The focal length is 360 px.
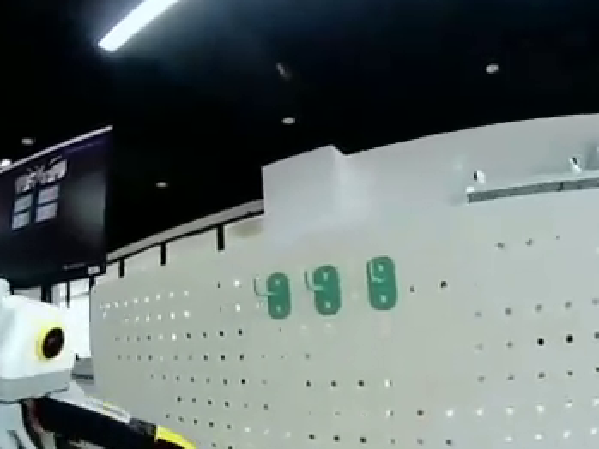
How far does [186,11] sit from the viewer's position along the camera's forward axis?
6.266ft

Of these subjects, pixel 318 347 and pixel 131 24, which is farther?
pixel 131 24

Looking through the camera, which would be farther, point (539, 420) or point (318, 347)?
point (318, 347)

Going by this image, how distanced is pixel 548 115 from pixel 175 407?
327.0 centimetres

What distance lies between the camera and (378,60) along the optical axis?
2346mm

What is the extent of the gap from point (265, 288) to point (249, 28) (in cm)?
223.6

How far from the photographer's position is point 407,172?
2.890 m

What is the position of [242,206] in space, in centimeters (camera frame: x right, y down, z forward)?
(-61.8, -20.7, 399.8)

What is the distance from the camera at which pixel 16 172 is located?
0.747 m

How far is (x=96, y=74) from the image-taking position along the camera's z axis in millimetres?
2105

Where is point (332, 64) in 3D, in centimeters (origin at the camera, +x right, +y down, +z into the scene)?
(24.1, -115.3, 240.5)

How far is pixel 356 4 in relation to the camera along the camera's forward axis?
1935mm

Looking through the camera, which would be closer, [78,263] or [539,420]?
[539,420]

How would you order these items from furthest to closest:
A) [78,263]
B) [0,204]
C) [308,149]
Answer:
1. [308,149]
2. [0,204]
3. [78,263]

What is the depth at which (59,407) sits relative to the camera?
0.624 feet

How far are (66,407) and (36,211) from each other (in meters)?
0.702

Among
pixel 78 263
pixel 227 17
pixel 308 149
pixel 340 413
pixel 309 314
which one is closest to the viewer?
pixel 340 413

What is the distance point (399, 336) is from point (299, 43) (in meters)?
2.373

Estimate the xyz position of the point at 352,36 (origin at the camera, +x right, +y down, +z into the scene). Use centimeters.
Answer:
(36.3, -127.0, 217.9)

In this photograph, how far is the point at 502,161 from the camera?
2.512m

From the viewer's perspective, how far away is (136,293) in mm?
456

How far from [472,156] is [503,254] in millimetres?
2741

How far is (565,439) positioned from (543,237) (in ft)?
0.535
